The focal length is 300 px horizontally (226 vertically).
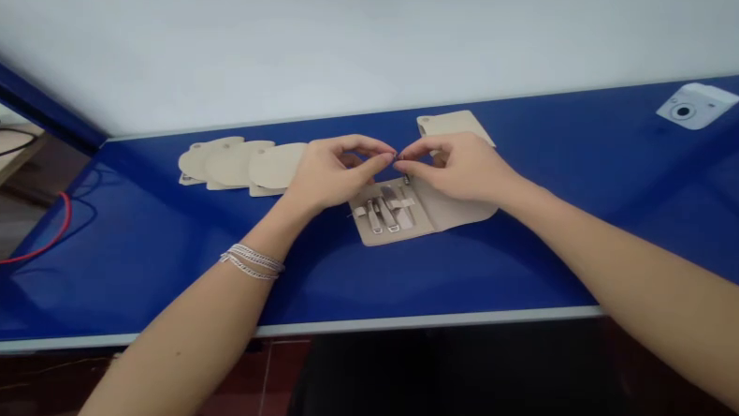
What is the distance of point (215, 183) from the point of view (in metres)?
0.382

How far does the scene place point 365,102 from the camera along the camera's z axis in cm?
60.1

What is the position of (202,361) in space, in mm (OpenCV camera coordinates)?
(-119, 146, 209)

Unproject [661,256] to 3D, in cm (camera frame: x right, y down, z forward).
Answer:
(20.7, 4.6, 20.4)

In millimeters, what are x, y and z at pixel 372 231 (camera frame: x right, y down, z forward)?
(3, 33, 306)

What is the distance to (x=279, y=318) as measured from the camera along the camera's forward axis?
0.859ft

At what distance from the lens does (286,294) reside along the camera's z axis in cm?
27.6

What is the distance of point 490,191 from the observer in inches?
10.09

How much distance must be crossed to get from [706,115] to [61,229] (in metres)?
0.776

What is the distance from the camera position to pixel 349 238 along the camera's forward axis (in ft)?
1.000

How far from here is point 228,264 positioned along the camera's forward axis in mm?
240

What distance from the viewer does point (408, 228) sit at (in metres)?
0.302

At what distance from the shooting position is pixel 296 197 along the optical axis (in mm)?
263

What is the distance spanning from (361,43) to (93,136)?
533mm
